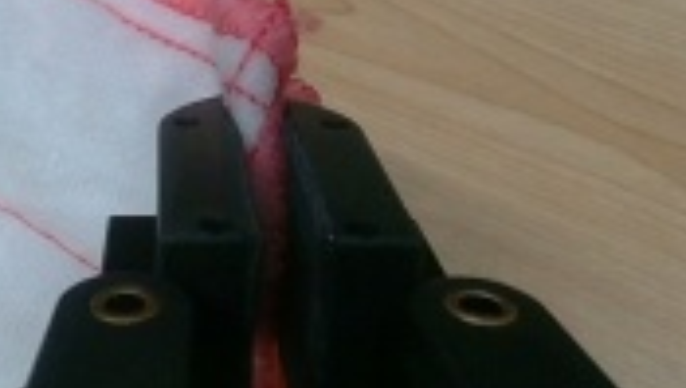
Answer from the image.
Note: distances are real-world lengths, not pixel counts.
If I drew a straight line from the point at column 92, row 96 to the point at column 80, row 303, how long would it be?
Around 1.6 in
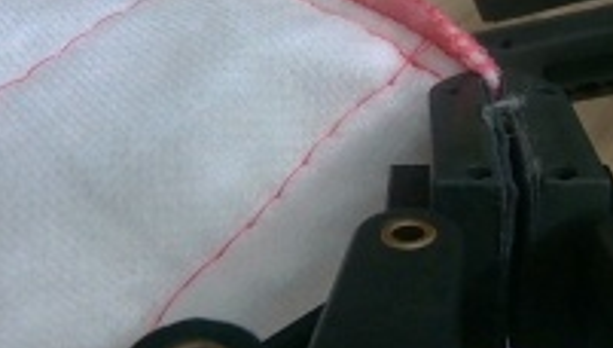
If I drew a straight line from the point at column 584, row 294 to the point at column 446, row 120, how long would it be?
Around 1.2 in
